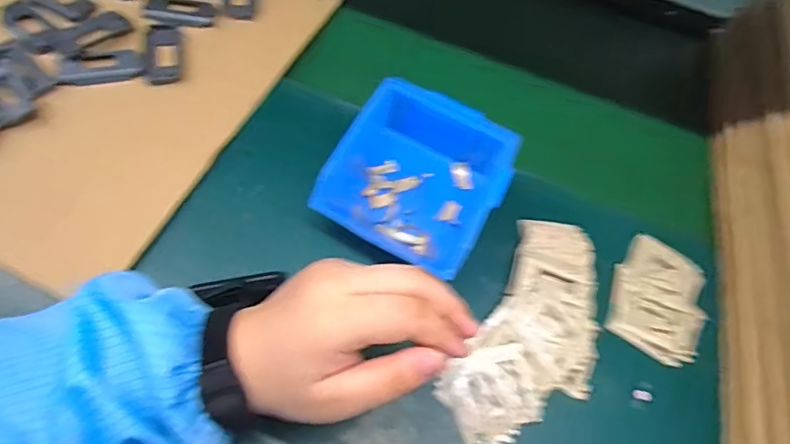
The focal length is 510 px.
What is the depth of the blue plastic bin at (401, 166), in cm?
42.6
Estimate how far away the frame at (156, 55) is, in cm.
49.7
